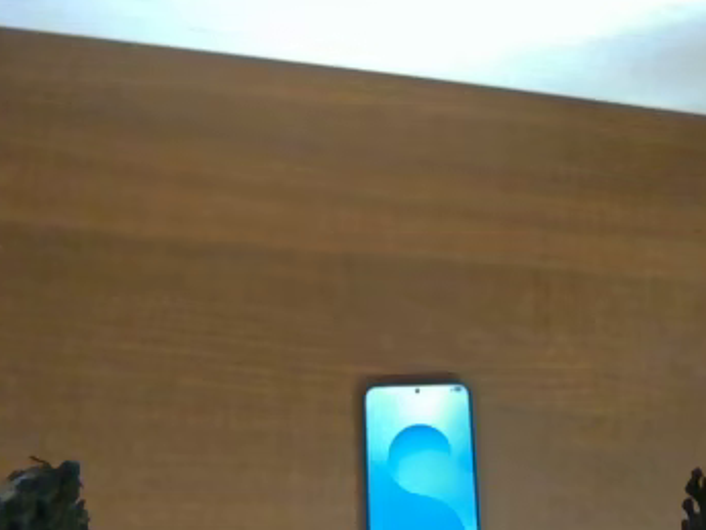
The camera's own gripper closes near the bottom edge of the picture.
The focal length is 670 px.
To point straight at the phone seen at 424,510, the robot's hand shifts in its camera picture down.
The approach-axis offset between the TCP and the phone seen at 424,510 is 25.5 cm.
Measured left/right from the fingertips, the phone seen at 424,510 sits 1.6 cm right.
